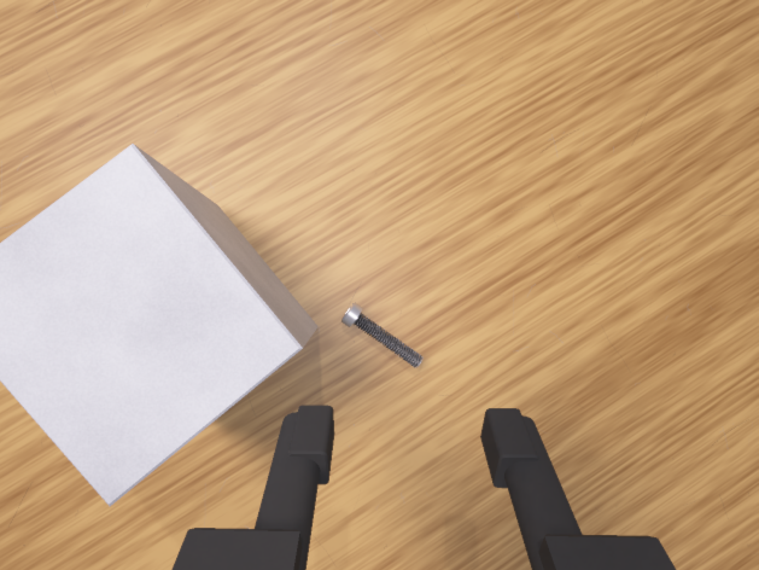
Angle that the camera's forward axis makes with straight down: 6 deg
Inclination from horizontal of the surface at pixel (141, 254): 0 deg
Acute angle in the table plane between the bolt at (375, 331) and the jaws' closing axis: 35 deg
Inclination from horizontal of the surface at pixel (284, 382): 0 deg
